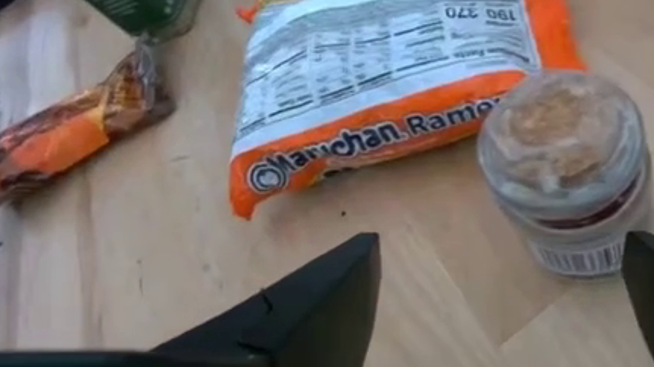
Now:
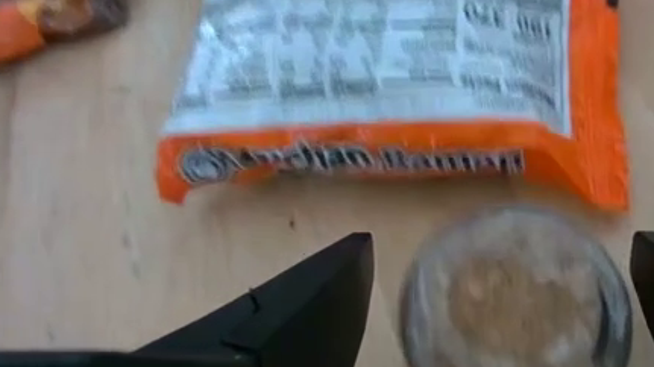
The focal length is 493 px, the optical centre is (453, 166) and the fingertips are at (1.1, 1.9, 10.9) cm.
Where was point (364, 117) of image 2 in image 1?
[388, 98]
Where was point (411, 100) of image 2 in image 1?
[421, 77]
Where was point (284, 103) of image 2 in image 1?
[324, 104]
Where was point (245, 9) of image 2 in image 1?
[281, 52]
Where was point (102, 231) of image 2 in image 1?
[184, 266]
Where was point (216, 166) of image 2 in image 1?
[276, 173]
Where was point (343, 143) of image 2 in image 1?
[375, 121]
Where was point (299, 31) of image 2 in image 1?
[326, 53]
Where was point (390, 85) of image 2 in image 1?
[403, 72]
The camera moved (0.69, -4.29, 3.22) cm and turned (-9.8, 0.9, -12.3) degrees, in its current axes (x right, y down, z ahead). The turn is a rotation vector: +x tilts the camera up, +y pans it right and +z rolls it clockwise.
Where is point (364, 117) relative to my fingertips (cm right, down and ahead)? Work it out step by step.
Match in image 1: (388, 98)
Lens distortion: small
With the camera's turn undone = (388, 98) rotated by (9.8, -0.9, 12.3) degrees = (403, -4)
Disparity in y = -4 − 117 = -121 px
Pixels from centre = -4 − 166 = -170 px
Depth = (focal length × move down − pixels from centre × move ahead) ÷ disparity = (493 × (-4.29) − (-170) × 3.22) ÷ (-121) = (-2114.97 − (-547.4)) ÷ (-121) = -1567.57 ÷ (-121) = 13.0 cm
Right of the camera = (x − centre x) × depth ÷ focal length = (364 − 453) × 13.0 ÷ 493 = -2.3 cm
Down from the camera = (y − centre y) × depth ÷ focal length = (117 − 166) × 13.0 ÷ 493 = -1.3 cm
Offset = (right, down, depth) − fingertips = (-2.3, -1.3, 13.0) − (1.1, 1.9, 10.9) = (-3.4, -3.2, 2.1) cm
Is that point where the fingertips would close? no
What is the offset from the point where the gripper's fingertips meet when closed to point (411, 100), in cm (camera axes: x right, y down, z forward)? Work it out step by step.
Match in image 1: (421, 77)
Lens distortion: small
With the camera's turn undone = (421, 77) rotated by (9.8, -0.9, 12.3) degrees = (442, -19)
Disparity in y = -19 − 100 = -119 px
Pixels from centre = -19 − 166 = -185 px
Depth = (focal length × move down − pixels from centre × move ahead) ÷ disparity = (493 × (-4.29) − (-185) × 3.22) ÷ (-119) = (-2114.97 − (-595.7)) ÷ (-119) = -1519.27 ÷ (-119) = 12.8 cm
Right of the camera = (x − centre x) × depth ÷ focal length = (411 − 453) × 12.8 ÷ 493 = -1.1 cm
Down from the camera = (y − centre y) × depth ÷ focal length = (100 − 166) × 12.8 ÷ 493 = -1.7 cm
Offset = (right, down, depth) − fingertips = (-1.1, -1.7, 12.8) − (1.1, 1.9, 10.9) = (-2.2, -3.6, 1.9) cm
Is that point where the fingertips would close? no
